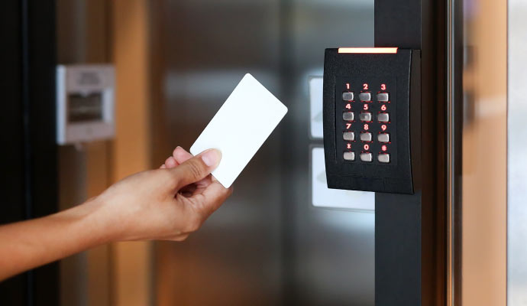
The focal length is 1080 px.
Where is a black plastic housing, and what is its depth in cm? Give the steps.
Position in the image: (398, 125)
Opposite edges: (370, 190), (373, 53)
Size in pixels = √((373 − 370)² + (190 − 53)²) = 137 px
True size ≈ 10.4 cm
Depth = focal length × true size ÷ size in pixels = 1080 × 10.4 ÷ 137 = 82.0 cm
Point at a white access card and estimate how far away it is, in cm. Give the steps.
Position in the image: (240, 127)
Opposite edges: (213, 174), (265, 89)
Size in pixels = √((265 − 213)² + (174 − 89)²) = 100 px
True size ≈ 8.3 cm
Depth = focal length × true size ÷ size in pixels = 1080 × 8.3 ÷ 100 = 89.6 cm
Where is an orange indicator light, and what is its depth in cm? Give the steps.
Position in the image: (369, 50)
Opposite edges: (338, 50), (396, 50)
Size in pixels = 396 − 338 = 58 px
True size ≈ 4.4 cm
Depth = focal length × true size ÷ size in pixels = 1080 × 4.4 ÷ 58 = 81.9 cm
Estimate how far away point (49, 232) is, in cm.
84.7
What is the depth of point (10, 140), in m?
1.079
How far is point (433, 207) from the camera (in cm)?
88.2
